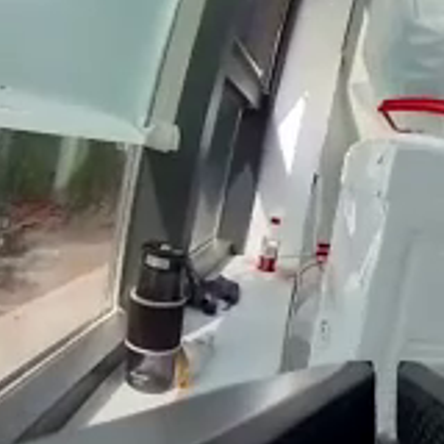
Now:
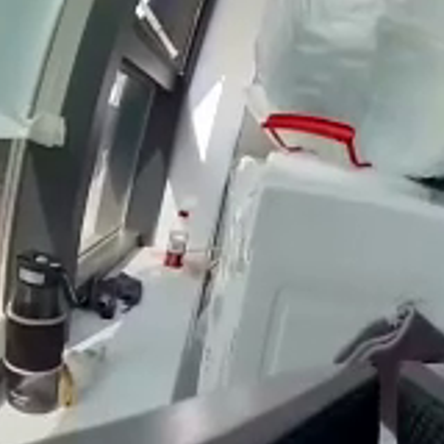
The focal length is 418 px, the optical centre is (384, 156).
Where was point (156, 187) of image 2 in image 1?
[246, 199]
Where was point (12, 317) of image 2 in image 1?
[136, 301]
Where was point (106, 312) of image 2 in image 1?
[209, 309]
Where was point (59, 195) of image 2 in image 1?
[174, 196]
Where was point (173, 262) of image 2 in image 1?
[266, 266]
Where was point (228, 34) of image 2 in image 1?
[308, 54]
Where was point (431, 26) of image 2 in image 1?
out of view
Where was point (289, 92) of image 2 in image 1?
[400, 79]
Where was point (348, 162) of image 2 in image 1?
out of view
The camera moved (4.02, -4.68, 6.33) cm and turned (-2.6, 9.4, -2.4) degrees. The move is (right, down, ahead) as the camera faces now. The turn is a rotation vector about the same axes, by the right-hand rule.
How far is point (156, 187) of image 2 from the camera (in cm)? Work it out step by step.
Same point in image 1: (246, 199)
Lens distortion: too large to triangulate
Depth ≈ 153.7 cm
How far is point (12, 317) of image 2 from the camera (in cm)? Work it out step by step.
Same point in image 1: (136, 301)
Lens distortion: too large to triangulate
Depth ≈ 46.5 cm
